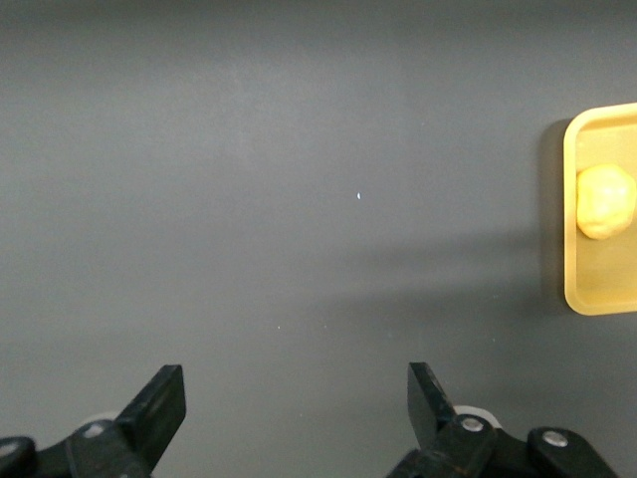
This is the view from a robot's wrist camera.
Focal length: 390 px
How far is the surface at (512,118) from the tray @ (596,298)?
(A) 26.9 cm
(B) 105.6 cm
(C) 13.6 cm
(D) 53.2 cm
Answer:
(A) 26.9 cm
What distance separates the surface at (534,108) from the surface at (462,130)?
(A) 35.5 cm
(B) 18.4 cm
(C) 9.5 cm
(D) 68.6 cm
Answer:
(C) 9.5 cm
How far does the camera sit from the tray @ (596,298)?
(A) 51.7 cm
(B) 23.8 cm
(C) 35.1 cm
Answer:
(A) 51.7 cm
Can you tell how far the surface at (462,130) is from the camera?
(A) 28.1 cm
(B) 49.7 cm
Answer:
(B) 49.7 cm
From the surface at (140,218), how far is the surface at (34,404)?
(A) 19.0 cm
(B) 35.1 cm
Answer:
(B) 35.1 cm
